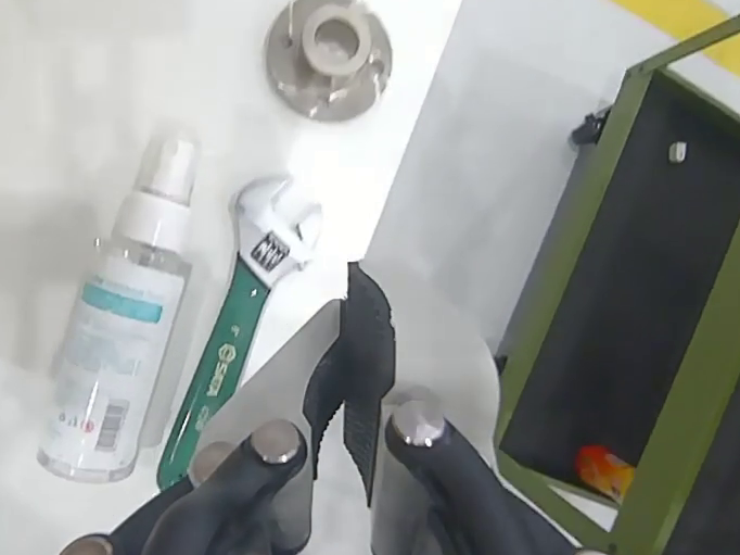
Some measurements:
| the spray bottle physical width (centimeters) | 3.7 |
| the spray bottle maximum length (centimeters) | 14.1 |
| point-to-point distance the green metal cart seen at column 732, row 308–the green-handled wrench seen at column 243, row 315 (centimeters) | 48.4 |
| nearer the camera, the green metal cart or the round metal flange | round metal flange |
